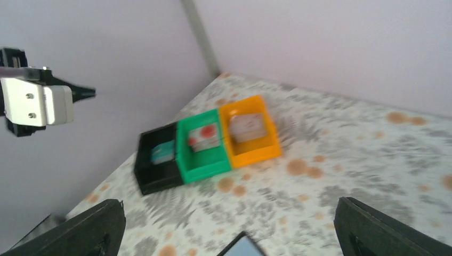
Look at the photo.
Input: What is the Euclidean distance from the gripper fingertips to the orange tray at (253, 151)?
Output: approximately 44.5 cm
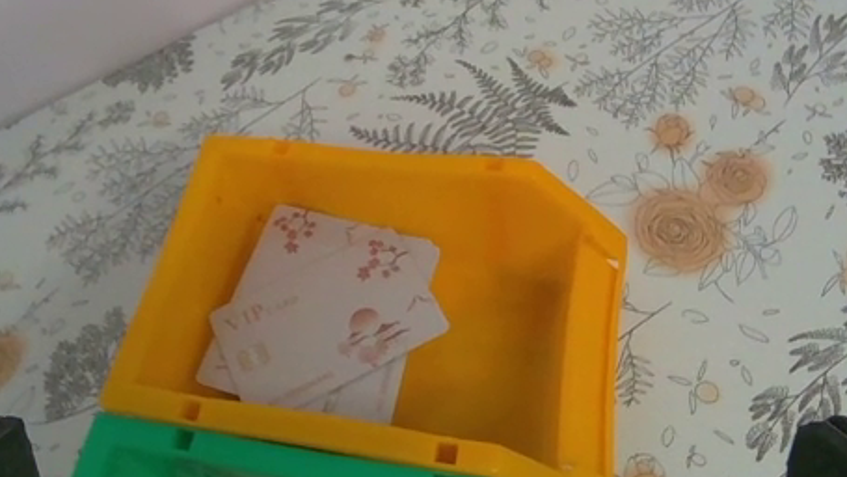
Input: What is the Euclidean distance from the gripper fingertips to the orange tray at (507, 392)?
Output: approximately 25.9 cm
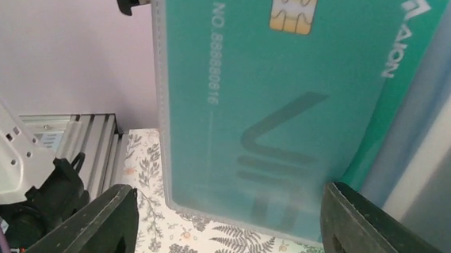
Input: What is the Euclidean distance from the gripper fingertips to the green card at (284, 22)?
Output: approximately 5.2 cm
